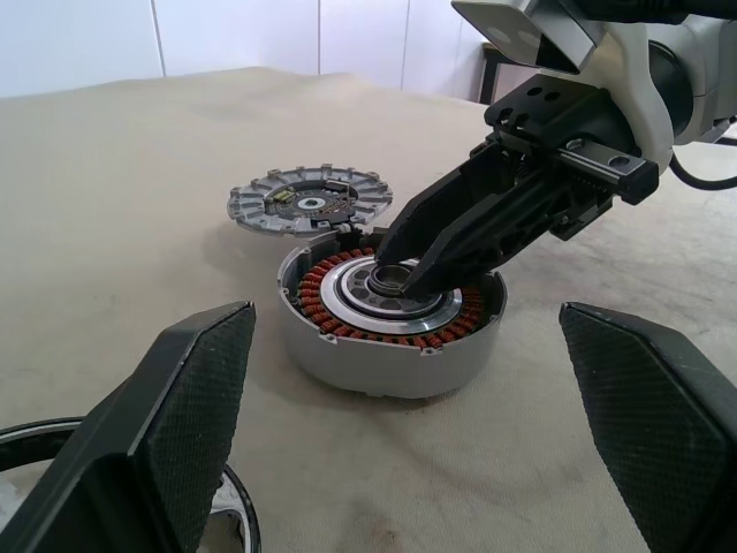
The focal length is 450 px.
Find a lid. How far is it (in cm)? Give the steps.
Position in the image: (301, 202)
Edge pixels: (228, 208), (392, 193)
Span in pixels = sqrt((392 - 228)^2 + (208 - 193)^2) = 165 px
Real span ≈ 9.8 cm
Distance = focal length * real span / span in pixels = 450 * 9.8 / 165 = 26.7 cm
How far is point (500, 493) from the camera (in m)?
0.145
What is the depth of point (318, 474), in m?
0.147
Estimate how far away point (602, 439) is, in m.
0.086
